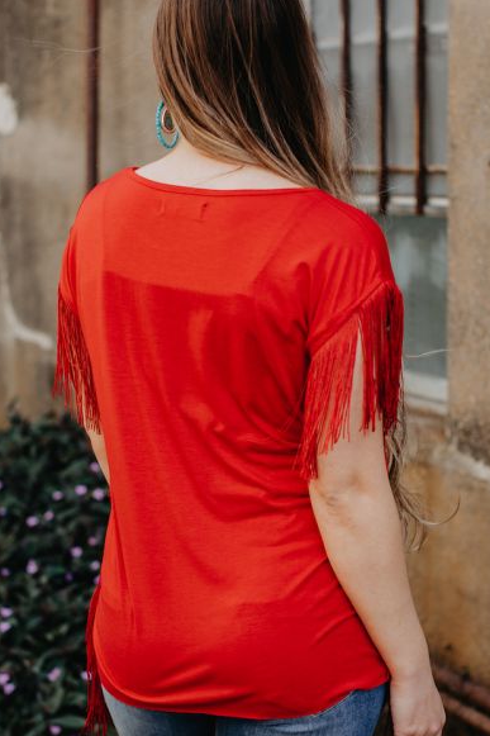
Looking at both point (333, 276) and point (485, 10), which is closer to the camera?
point (333, 276)

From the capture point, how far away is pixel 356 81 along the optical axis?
3766 mm

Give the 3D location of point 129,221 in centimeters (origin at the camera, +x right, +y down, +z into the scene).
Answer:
(-17, -21, 167)

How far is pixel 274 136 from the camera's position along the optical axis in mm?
1636

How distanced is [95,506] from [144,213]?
2.86m

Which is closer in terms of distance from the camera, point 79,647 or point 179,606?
point 179,606

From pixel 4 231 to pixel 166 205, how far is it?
4123 millimetres

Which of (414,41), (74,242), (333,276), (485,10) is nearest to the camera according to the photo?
(333,276)

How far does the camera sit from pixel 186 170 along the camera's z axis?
1.66 m

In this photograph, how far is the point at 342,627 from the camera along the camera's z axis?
1.66 metres

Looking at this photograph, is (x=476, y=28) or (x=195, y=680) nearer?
(x=195, y=680)

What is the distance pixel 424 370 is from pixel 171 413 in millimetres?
2018

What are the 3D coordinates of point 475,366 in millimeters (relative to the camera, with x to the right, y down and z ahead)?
(613, -3, 3116)

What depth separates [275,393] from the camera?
162 centimetres

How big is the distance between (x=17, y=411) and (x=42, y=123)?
54.3 inches

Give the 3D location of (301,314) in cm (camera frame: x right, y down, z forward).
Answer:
(8, -7, 157)

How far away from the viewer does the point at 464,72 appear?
10.0 ft

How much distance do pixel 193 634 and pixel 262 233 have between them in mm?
575

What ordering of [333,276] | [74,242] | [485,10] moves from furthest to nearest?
1. [485,10]
2. [74,242]
3. [333,276]

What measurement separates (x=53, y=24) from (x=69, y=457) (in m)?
1.91

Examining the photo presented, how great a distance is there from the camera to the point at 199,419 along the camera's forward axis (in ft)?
5.35

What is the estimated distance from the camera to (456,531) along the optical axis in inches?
128

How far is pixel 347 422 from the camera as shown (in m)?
1.59
